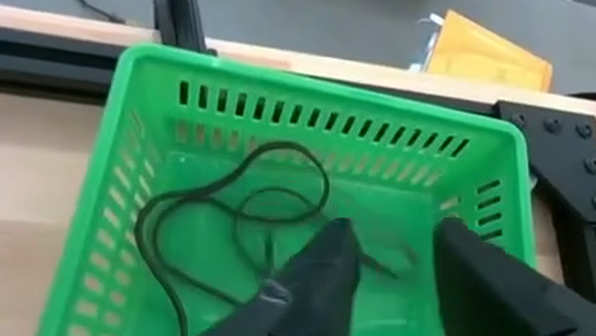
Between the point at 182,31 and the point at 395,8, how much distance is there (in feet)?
4.26

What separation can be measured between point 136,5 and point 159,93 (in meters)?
1.16

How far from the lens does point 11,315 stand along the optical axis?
0.19 metres

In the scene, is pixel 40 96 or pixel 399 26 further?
pixel 399 26

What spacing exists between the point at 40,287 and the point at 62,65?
0.09 metres

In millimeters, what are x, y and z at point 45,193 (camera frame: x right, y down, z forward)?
(-97, 10, 206)

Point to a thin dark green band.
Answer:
[239,215]

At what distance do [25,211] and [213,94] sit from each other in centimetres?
8.5

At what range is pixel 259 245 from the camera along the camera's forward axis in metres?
0.21

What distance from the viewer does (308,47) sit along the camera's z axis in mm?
1286

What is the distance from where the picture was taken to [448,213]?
0.22m

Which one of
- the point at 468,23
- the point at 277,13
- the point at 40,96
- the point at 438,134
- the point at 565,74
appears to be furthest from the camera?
the point at 565,74

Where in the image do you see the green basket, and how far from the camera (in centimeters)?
[311,193], 22.4 centimeters

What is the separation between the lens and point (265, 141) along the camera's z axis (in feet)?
0.69

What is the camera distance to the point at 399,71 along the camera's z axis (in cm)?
26.0

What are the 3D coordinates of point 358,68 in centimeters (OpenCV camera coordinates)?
(3.2, -5.2, 25.7)

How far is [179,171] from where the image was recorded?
8.50 inches

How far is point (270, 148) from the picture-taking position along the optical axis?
0.21 meters

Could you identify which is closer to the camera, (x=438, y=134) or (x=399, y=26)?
(x=438, y=134)
